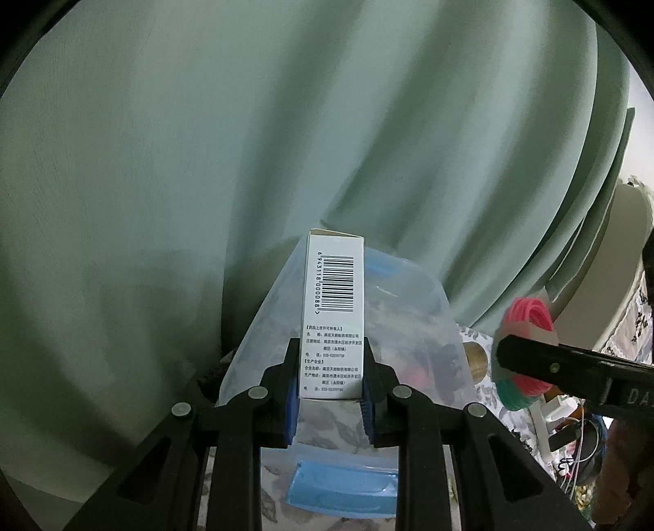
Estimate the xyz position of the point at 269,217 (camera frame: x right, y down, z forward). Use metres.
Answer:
(-0.088, -0.100, 0.381)

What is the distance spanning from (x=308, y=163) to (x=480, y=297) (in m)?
0.428

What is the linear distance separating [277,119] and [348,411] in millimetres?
412

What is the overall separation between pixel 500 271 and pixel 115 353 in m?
0.622

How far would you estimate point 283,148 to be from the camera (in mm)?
319

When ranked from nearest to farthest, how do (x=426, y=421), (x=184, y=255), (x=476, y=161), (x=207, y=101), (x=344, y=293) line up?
(x=426, y=421), (x=344, y=293), (x=207, y=101), (x=184, y=255), (x=476, y=161)

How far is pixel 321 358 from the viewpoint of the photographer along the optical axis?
8.7 cm

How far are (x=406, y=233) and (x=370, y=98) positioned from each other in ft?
0.773

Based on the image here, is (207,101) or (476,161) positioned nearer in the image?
(207,101)

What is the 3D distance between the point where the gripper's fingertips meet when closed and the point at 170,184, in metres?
0.214

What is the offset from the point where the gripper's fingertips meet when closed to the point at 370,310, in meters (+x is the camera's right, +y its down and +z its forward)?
(0.089, 0.025, 0.361)

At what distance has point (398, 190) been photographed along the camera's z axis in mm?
383

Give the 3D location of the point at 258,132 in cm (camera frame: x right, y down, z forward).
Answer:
(-9.0, -19.9, 28.6)

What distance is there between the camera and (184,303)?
313mm

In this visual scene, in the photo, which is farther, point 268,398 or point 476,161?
point 476,161

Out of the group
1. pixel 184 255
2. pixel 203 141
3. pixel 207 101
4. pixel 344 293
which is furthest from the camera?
pixel 184 255

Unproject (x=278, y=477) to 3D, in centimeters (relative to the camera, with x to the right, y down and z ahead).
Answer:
(-5.2, 21.8, 21.1)

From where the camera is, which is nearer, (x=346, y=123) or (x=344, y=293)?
(x=344, y=293)

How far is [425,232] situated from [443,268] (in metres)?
0.109

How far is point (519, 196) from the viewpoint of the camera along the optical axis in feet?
1.075

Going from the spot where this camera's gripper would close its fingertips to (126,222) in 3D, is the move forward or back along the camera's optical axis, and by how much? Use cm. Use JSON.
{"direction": "forward", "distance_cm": 3.9}

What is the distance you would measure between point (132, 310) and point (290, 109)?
1.056 ft

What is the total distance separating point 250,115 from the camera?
0.823 feet

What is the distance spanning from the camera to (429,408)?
6.0 cm

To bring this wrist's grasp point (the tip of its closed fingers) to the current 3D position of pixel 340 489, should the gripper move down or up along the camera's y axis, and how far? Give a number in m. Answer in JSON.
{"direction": "down", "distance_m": 0.105}

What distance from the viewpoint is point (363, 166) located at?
1.276 ft

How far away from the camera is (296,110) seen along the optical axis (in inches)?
11.19
